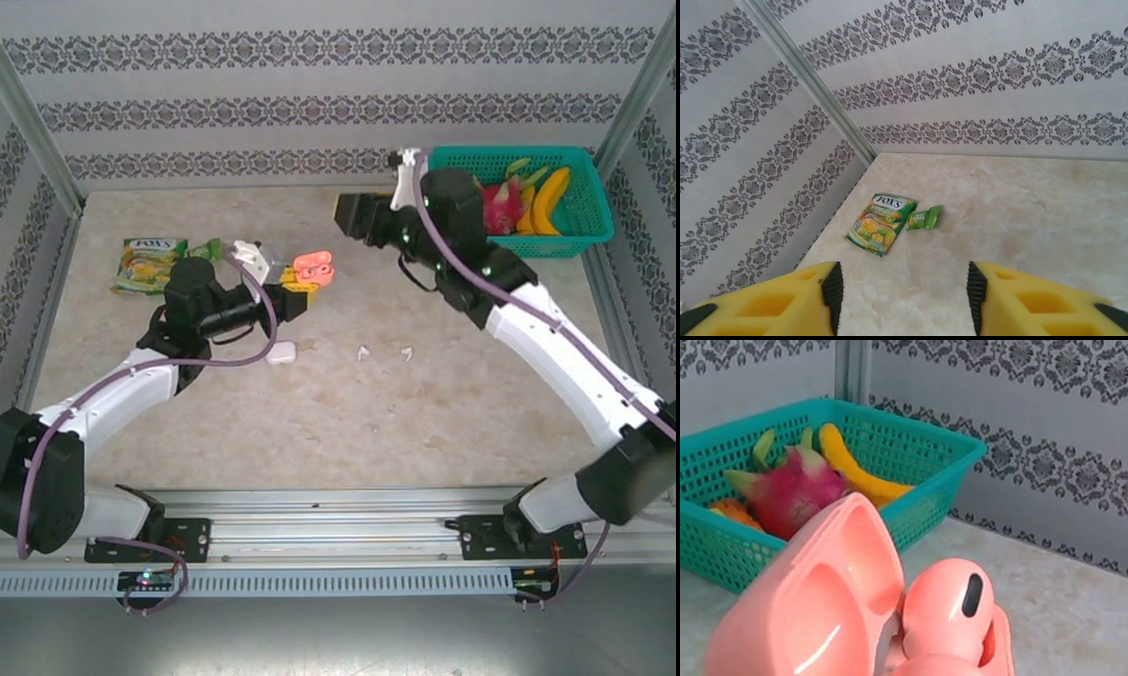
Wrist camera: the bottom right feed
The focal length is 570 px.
Q1. How far off is the point at 844,565 from whoever took this picture, in inches? Use a full sentence.
A1. The camera is separated from the point at 844,565 by 3.2 inches.

Q2. Along the viewing direction, how far away is the point at 1005,542, in inches? Use a full sentence.
A2. In this image, the depth of the point at 1005,542 is roughly 27.5 inches.

Q3. Distance, the point at 1065,544 to the point at 854,533, in inches? Reply in plain English.
A3. Straight-line distance, the point at 1065,544 to the point at 854,533: 27.9 inches.

Q4. Which one is more in the foreground, the point at 854,533 or the point at 683,663? Use a full sentence.
A4. Between the point at 854,533 and the point at 683,663, the lens is nearest to the point at 854,533.

Q5. Which is farther away in this picture, the point at 1075,360 or the point at 792,508? Use a full sentence.
A5. Between the point at 1075,360 and the point at 792,508, the greater distance from the camera belongs to the point at 1075,360.

Q6. Estimate the distance that separates the point at 844,565 and the point at 792,508. (Unit: inches) Use a full sentence.
A6. As the crow flies, the point at 844,565 to the point at 792,508 is 19.4 inches.

